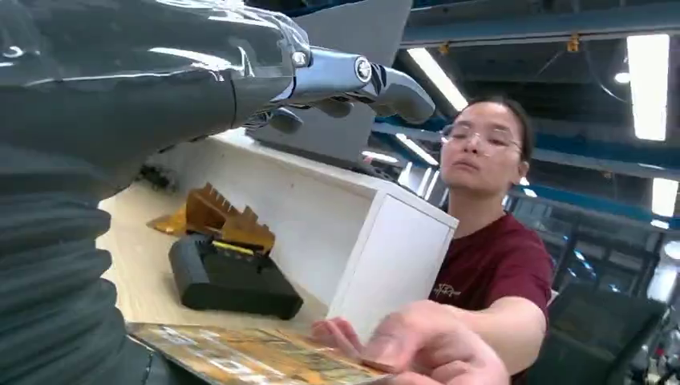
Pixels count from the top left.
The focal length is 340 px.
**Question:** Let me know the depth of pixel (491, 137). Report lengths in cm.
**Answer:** 62.8 centimeters.

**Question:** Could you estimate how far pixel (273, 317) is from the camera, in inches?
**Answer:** 18.3 inches.

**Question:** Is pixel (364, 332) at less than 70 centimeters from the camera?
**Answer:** Yes.

